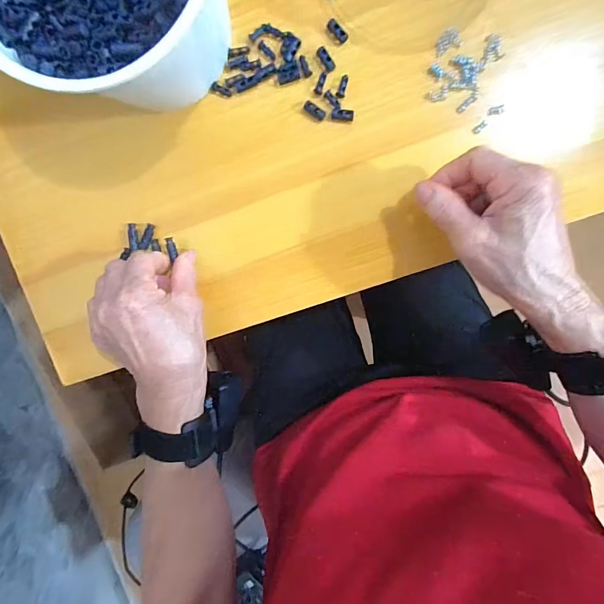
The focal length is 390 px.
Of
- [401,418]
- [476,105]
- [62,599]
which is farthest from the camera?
[62,599]

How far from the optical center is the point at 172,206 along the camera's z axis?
0.345 metres

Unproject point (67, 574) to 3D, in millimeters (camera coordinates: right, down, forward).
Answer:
(-515, 599, 857)

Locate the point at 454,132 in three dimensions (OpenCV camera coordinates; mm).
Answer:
(122, -136, 312)

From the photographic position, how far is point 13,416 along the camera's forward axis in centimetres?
87.8

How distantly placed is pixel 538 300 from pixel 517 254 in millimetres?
34

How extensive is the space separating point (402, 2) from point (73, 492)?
1.142 meters

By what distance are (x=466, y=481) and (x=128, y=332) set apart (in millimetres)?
271

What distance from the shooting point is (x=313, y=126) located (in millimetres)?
322

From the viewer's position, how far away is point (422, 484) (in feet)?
0.982

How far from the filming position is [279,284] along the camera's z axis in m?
0.345

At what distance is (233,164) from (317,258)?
4.28 inches

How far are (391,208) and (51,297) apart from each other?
32.9cm

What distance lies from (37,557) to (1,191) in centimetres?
83.0

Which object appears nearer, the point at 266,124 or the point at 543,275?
the point at 543,275

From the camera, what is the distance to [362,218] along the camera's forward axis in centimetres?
33.3

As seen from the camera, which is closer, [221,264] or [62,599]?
[221,264]

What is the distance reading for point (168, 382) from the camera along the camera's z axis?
287 mm

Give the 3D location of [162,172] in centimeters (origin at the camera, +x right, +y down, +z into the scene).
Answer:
(-12.2, -11.3, 34.0)

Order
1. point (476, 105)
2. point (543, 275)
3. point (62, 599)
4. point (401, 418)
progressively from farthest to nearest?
point (62, 599) > point (401, 418) > point (476, 105) > point (543, 275)

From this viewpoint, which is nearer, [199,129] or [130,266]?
[130,266]

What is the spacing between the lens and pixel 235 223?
1.131 ft

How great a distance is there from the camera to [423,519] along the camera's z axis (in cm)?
27.5
